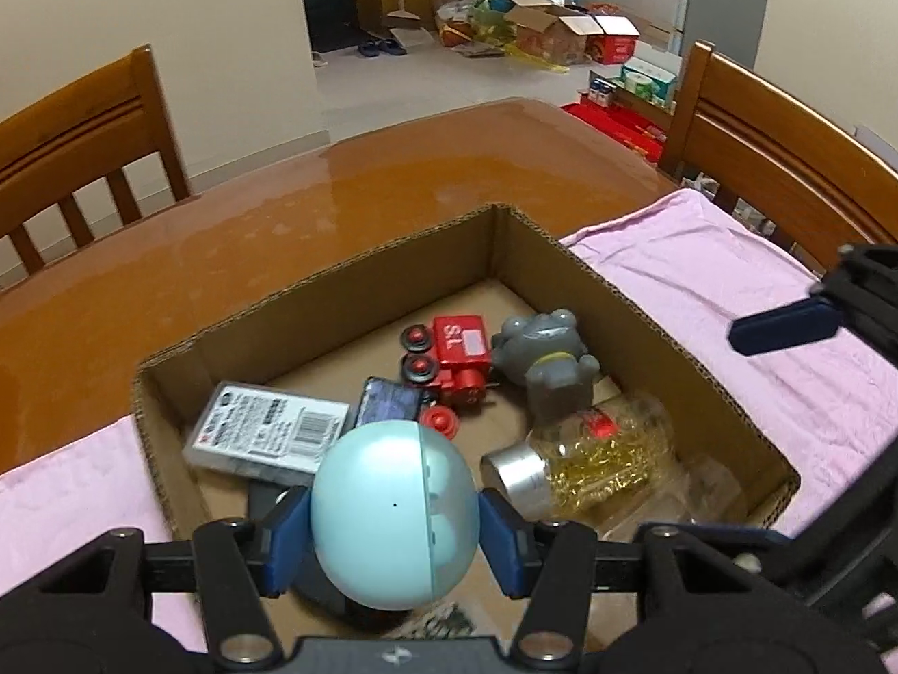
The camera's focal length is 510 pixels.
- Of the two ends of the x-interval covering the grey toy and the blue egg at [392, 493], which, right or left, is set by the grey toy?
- right
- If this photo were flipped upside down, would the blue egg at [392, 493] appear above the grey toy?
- yes
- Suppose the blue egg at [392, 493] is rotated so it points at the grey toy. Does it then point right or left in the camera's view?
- right
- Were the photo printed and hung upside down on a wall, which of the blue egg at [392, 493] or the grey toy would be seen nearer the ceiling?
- the blue egg
